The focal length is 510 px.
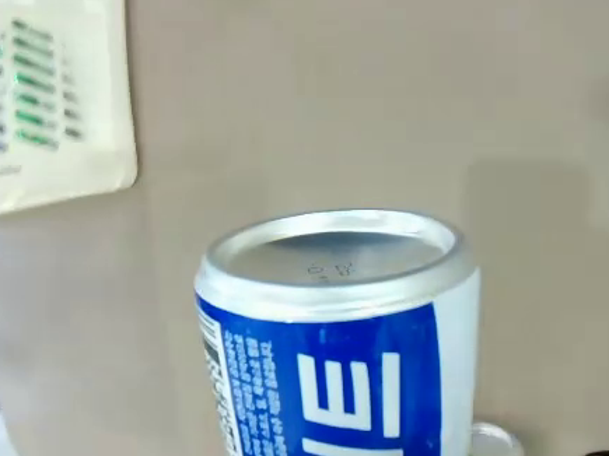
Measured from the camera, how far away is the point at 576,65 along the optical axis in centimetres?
17.0

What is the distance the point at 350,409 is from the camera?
0.078m

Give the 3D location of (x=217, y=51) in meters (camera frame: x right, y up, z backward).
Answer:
(-0.049, 0.101, -0.276)

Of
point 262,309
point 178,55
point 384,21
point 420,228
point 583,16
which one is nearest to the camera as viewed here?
point 262,309

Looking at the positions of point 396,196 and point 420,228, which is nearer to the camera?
point 420,228

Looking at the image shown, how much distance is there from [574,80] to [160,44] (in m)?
0.237

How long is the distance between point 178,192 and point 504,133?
7.77 inches

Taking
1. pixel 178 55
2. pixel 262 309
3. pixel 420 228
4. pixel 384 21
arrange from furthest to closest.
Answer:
pixel 178 55, pixel 384 21, pixel 420 228, pixel 262 309

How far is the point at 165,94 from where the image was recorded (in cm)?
30.2

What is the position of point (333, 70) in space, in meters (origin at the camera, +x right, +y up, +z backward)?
(0.014, 0.075, -0.236)

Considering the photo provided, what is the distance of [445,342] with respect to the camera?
79mm

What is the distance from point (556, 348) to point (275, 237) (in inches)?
5.82

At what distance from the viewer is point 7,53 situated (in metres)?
0.234

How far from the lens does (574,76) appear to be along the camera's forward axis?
0.563 feet

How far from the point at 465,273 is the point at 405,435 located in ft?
0.095

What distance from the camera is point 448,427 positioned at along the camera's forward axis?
83mm

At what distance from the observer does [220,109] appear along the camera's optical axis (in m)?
0.281

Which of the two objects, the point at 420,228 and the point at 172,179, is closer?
the point at 420,228

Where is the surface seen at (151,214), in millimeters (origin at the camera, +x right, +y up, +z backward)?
(-101, 10, -327)

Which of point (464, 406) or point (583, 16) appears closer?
point (464, 406)

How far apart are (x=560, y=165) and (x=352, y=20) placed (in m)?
0.114

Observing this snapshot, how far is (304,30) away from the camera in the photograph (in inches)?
9.51
